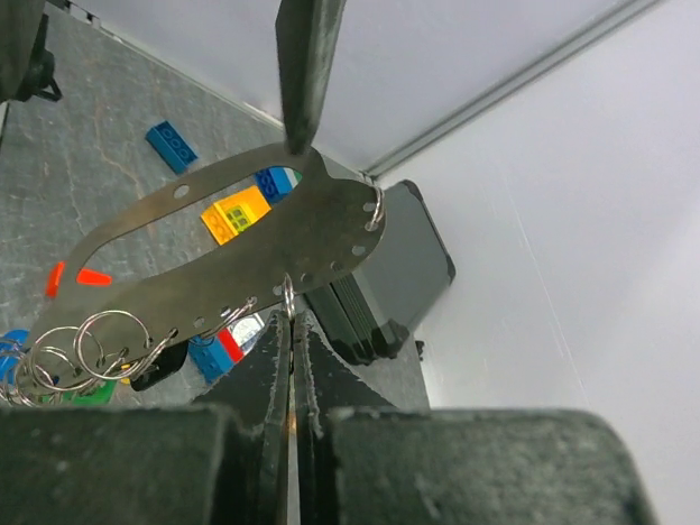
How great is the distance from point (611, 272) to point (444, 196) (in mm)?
331

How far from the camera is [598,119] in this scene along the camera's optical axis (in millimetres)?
834

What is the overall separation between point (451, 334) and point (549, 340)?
167mm

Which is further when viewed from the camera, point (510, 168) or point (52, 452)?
point (510, 168)

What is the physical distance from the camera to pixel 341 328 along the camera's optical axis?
68.4 cm

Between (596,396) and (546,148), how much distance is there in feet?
1.362

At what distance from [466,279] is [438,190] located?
199 mm

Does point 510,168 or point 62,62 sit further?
point 510,168

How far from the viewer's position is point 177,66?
774mm

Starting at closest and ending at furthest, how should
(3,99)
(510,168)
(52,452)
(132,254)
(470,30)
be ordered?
1. (52,452)
2. (3,99)
3. (132,254)
4. (470,30)
5. (510,168)

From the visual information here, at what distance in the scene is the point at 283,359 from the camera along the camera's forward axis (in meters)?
0.102

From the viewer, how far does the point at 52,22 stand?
1.801ft

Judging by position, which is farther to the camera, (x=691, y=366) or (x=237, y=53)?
(x=237, y=53)

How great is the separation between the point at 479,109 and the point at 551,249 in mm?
312

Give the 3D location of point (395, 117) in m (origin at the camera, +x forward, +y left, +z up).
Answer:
(0.972, -0.087, 0.287)

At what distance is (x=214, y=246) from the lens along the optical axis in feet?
2.000

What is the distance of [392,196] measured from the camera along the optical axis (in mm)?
813

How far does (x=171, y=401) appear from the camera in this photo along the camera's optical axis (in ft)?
1.562

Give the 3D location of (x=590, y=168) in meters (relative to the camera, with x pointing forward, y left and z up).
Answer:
(0.824, -0.385, 0.151)

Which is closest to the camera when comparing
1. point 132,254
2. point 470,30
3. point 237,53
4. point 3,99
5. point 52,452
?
point 52,452

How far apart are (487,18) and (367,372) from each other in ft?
1.963

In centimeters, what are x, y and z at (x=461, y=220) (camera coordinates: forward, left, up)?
(94.9, -20.9, 8.0)

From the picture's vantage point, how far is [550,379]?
2.575 ft
